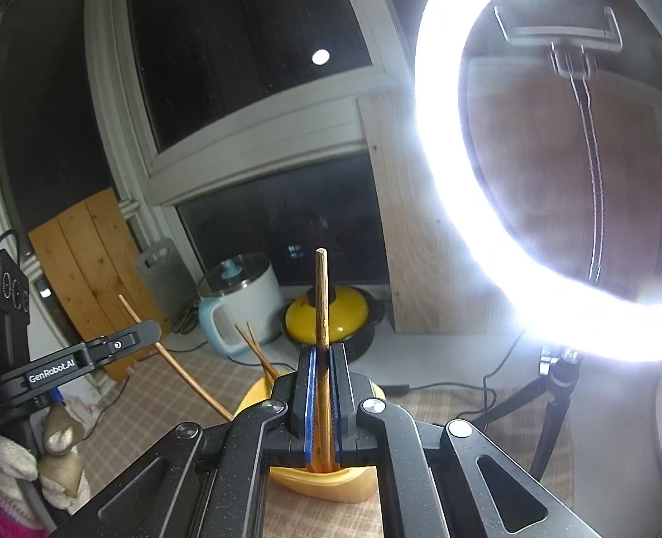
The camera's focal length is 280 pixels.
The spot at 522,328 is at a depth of 404 millimeters.
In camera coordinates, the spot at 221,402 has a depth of 435 millimeters.
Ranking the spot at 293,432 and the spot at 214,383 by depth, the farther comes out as the spot at 214,383.
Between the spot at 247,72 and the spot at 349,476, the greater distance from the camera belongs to the spot at 247,72.
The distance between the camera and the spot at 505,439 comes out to 258 millimeters.
